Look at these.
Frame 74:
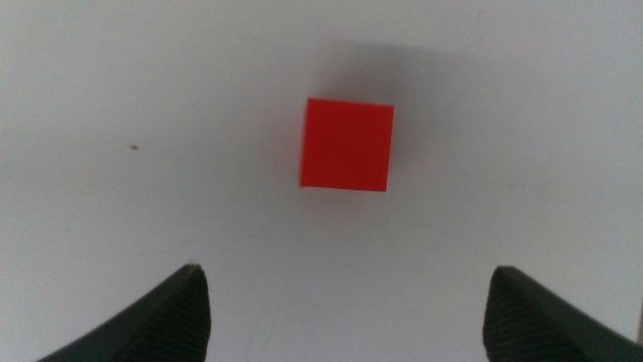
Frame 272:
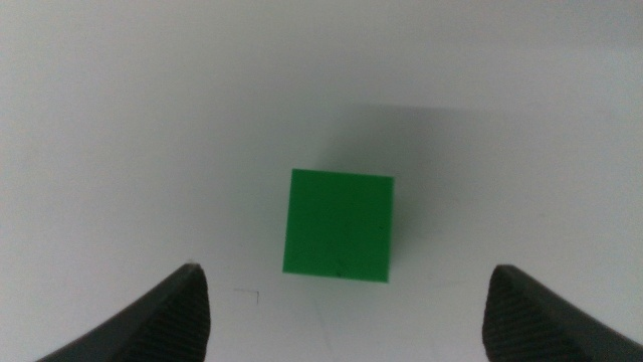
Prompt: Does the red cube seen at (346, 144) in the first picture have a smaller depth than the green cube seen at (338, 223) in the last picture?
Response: no

